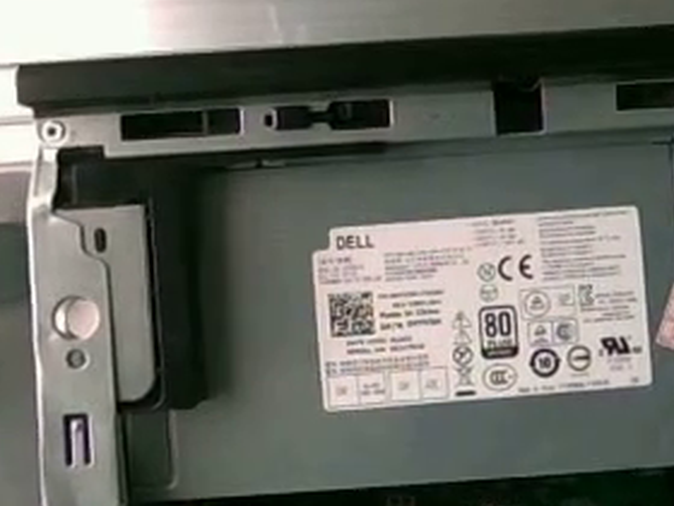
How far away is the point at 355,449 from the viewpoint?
0.225 meters

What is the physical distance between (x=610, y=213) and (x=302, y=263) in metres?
0.073

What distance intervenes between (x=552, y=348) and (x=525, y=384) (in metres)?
0.010

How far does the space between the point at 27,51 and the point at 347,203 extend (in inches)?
8.53

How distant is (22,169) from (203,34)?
3.55 inches

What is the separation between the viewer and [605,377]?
0.728ft

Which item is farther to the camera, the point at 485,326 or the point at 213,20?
the point at 213,20

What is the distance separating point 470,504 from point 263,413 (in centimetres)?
16.3

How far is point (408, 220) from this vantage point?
22.3 centimetres

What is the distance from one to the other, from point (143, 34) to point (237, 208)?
0.606 feet

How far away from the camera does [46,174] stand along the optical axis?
0.710 ft

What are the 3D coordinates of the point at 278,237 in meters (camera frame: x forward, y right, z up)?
(0.224, -0.013, 0.004)

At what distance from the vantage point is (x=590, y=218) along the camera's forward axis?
8.70 inches

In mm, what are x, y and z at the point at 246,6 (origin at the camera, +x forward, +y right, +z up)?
(381, -36, 99)

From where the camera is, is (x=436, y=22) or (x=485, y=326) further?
(x=436, y=22)

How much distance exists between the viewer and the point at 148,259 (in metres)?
0.215

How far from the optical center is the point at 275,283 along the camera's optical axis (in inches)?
8.85

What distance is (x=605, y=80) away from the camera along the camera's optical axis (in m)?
0.210

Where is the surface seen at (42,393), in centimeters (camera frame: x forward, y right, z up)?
(21.5, -6.4, -3.1)

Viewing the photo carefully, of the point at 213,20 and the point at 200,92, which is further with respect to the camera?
the point at 213,20

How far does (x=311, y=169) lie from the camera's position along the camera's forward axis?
223 mm
